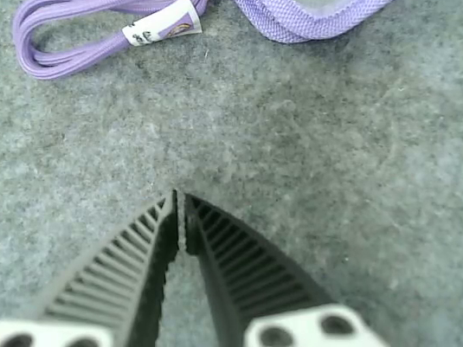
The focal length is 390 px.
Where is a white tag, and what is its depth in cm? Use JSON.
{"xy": [176, 20], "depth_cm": 16.3}
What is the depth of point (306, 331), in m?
0.072
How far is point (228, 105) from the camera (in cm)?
16.5
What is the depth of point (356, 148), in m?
0.159
